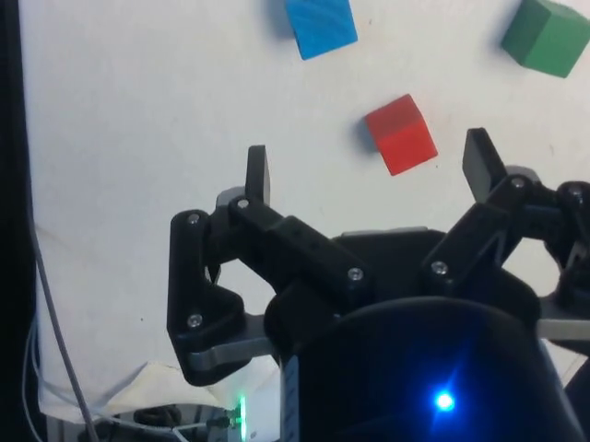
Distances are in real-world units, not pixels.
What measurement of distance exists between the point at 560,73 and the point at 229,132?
313 mm

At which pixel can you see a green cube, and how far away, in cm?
[546, 35], 48.3 cm

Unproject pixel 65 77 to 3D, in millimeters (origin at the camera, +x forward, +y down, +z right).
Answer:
(513, -139, -209)

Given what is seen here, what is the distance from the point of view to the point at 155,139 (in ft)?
1.842

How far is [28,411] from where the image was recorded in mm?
837

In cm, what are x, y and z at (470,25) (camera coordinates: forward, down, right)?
(51.8, -18.9, 15.9)

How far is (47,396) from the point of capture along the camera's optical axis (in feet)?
2.612

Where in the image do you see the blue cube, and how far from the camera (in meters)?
[320,24], 0.451 meters

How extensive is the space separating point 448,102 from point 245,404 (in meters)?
0.483

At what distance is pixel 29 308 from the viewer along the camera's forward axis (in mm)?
697

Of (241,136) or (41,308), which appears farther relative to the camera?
(41,308)

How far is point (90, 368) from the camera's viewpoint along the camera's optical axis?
30.59 inches

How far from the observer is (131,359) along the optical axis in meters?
0.775

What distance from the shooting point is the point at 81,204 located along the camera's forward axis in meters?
0.603

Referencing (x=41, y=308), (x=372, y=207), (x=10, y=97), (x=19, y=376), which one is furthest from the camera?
(x=19, y=376)

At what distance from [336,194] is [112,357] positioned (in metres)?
0.391

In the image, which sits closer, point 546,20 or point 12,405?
point 546,20

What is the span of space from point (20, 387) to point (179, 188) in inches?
16.74

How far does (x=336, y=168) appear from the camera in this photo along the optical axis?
0.605m

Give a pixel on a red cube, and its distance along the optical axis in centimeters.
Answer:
[401,135], 52.9 centimeters
